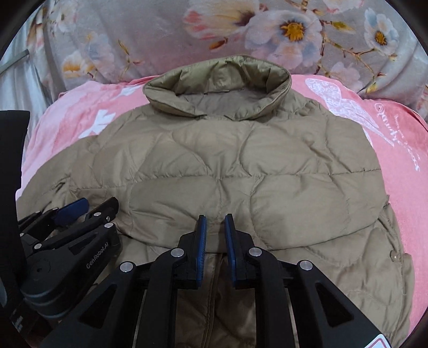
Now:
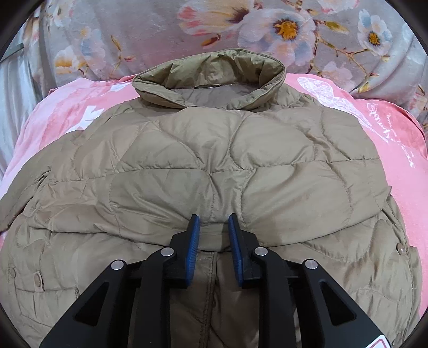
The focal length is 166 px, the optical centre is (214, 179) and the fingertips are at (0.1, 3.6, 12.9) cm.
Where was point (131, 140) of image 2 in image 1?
[147, 151]
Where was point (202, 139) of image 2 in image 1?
[212, 148]
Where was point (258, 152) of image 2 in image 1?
[265, 161]
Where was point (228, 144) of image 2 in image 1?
[237, 152]
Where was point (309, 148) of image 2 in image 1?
[312, 161]
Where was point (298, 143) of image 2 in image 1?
[303, 155]
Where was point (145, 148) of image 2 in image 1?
[159, 159]
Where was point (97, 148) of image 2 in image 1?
[115, 158]
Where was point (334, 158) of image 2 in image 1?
[336, 171]
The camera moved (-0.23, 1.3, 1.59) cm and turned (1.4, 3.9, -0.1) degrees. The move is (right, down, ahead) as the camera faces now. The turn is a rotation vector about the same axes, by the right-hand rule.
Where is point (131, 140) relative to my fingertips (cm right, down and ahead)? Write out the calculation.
Match in image 1: (147, 151)
Lens distortion: too large to triangulate
Estimated depth ≈ 15.3 cm
Right of the camera ≈ -8.6 cm
Down from the camera ≈ -4.1 cm
Offset = (right, down, depth) − fingertips = (-8.6, -4.1, 15.3) − (0.1, 3.6, 12.9) = (-8.7, -7.7, 2.4) cm
Would the fingertips close on that exact spot? no
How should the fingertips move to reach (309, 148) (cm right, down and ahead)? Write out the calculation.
Match in image 1: (312, 161)
Lens distortion: large, but it mostly cancels out here
Without the rotation = (312, 161) rotated by (-1.4, -3.9, 0.1) degrees = (297, 166)
Shift in y = 166 − 148 = 18 px
Pixels from centre = 166 − 179 = -13 px
Depth = (focal length × move down − pixels from centre × move ahead) / shift = (166 × 1.3 − (-13) × 1.59) / 18 = (215.8 − (-20.67)) / 18 = 236.47 / 18 = 13.1 cm
Right of the camera ≈ 8.5 cm
Down from the camera ≈ -2.8 cm
Offset = (right, down, depth) − fingertips = (8.5, -2.8, 13.1) − (0.1, 3.6, 12.9) = (8.4, -6.4, 0.2) cm
Would the fingertips close on that exact spot? no
